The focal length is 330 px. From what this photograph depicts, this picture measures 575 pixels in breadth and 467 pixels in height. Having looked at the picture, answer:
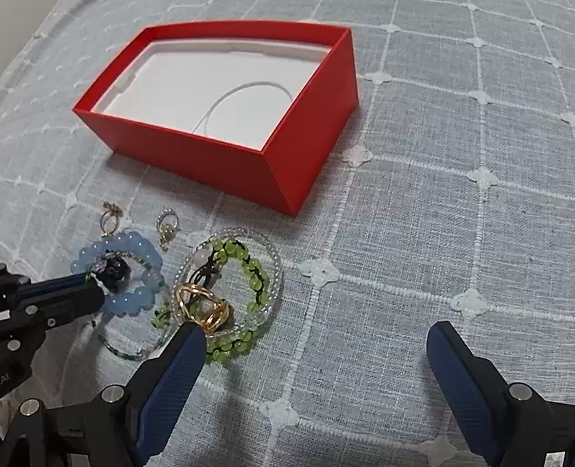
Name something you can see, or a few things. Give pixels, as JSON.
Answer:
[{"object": "green bracelet", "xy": [250, 283]}]

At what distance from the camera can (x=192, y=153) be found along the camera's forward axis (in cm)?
15.5

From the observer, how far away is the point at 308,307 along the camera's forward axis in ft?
0.489

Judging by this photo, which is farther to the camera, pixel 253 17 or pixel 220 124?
pixel 253 17

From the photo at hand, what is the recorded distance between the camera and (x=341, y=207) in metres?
0.166

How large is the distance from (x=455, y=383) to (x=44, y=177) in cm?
35.7

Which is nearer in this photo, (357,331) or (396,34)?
(357,331)

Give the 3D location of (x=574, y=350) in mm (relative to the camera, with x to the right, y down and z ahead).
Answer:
(135, 56, 102)

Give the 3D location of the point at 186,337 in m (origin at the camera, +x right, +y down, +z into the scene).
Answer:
(-0.035, 0.035, 0.103)

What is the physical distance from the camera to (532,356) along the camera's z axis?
110 millimetres

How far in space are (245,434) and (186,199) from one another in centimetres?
13.8

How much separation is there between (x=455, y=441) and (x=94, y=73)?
1.562 feet

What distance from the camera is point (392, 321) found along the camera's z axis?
136 mm

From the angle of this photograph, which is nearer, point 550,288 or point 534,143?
point 550,288

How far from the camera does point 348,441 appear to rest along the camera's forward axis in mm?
118

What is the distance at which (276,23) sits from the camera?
163mm

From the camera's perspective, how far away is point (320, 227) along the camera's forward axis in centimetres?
16.5

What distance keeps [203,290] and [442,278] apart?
4.59 inches
